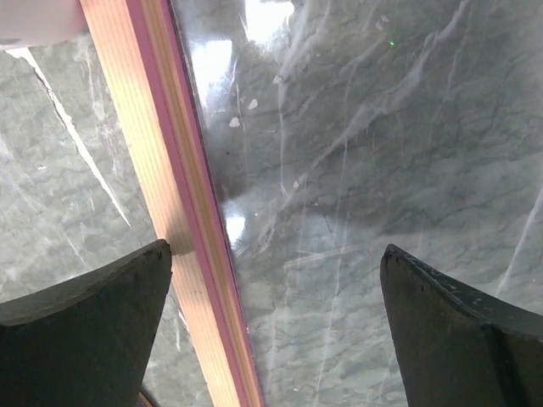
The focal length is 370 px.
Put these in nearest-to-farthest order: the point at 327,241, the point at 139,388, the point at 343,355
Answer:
the point at 139,388, the point at 327,241, the point at 343,355

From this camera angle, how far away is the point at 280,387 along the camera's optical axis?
0.214 metres

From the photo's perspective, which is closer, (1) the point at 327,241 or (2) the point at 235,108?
(2) the point at 235,108

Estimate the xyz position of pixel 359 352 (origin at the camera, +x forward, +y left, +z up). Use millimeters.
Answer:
(192, -47, -80)

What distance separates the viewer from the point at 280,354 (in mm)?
202

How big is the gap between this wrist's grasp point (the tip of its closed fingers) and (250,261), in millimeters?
31

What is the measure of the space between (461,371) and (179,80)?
12.8 cm

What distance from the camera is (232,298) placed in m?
0.182

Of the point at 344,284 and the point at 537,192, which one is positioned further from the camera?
the point at 344,284

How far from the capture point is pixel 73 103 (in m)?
0.155

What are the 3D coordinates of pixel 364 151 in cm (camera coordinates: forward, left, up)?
(14.4, -3.7, 2.1)

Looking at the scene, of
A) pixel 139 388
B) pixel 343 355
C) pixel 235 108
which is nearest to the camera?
pixel 139 388

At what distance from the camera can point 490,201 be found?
0.474ft

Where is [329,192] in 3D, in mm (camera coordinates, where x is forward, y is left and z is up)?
(154, -25, 5)

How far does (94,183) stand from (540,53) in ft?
0.606

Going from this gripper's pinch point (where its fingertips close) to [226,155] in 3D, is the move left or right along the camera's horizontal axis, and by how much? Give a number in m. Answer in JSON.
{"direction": "left", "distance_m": 0.020}

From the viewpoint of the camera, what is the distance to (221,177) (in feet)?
0.522

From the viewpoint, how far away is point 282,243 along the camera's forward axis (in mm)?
169

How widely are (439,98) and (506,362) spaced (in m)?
0.099

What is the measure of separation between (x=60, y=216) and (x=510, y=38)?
0.204m

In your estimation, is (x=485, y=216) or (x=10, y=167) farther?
(x=10, y=167)

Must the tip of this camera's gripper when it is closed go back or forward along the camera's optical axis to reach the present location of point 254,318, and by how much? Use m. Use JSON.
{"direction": "forward", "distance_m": 0.043}

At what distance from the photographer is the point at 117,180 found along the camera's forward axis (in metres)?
0.168

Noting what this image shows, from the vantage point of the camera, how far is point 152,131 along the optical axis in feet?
0.435

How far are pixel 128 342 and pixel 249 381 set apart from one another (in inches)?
4.44

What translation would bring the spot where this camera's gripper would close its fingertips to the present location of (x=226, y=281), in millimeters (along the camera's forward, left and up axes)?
(27, 23, -19)

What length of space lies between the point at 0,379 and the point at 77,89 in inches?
4.76
